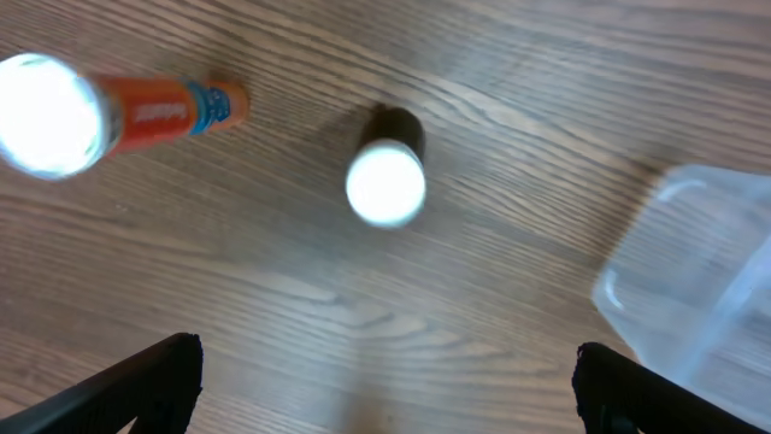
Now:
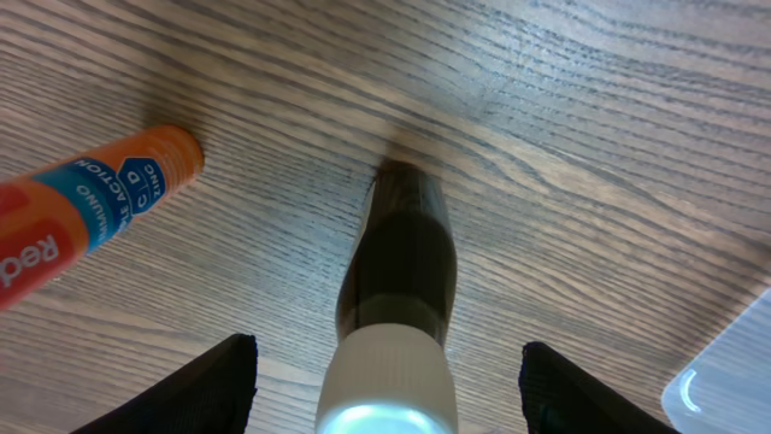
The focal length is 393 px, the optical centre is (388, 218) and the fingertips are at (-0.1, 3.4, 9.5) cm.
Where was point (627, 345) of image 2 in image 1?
[562, 252]
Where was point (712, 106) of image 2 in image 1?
[590, 63]
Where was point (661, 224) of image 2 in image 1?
[572, 149]
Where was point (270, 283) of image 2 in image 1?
[291, 206]
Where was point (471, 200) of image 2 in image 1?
[439, 133]
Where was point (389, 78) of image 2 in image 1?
[381, 46]
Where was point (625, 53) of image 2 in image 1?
[532, 29]
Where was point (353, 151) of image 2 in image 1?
[356, 98]
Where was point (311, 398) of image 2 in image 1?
[319, 313]
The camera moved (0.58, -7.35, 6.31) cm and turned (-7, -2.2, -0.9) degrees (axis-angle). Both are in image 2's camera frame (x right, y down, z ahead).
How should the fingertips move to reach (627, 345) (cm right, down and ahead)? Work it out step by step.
Same point in image 1: (562, 252)
Lens distortion: small
Corrected for the turn = (562, 252) rotated by (7, 2.2, 0.9) degrees = (580, 207)
Disparity in y = 207 − 345 = -138 px
Pixels from centre = 207 − 218 = -11 px
Depth = (focal length × move down − pixels from centre × move ahead) ÷ disparity = (393 × (-7.35) − (-11) × 6.31) ÷ (-138) = (-2888.55 − (-69.41)) ÷ (-138) = -2819.14 ÷ (-138) = 20.4 cm
Right of the camera ≈ 12.6 cm
Down from the camera ≈ 6.7 cm
Offset = (right, down, depth) − fingertips = (12.6, 6.7, 20.4) − (-0.1, 3.4, 9.5) = (12.7, 3.3, 10.9) cm
Between the fingers? no
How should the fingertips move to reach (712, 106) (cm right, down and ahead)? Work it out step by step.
Same point in image 1: (590, 63)
Lens distortion: small
Corrected for the turn = (590, 63) rotated by (7, 2.2, 0.9) degrees = (625, 4)
Disparity in y = 4 − 106 = -102 px
Pixels from centre = 4 − 218 = -214 px
Depth = (focal length × move down − pixels from centre × move ahead) ÷ disparity = (393 × (-7.35) − (-214) × 6.31) ÷ (-102) = (-2888.55 − (-1350.34)) ÷ (-102) = -1538.21 ÷ (-102) = 15.1 cm
Right of the camera ≈ 12.7 cm
Down from the camera ≈ -4.4 cm
Offset = (right, down, depth) − fingertips = (12.7, -4.4, 15.1) − (-0.1, 3.4, 9.5) = (12.8, -7.8, 5.6) cm
Between the fingers? no
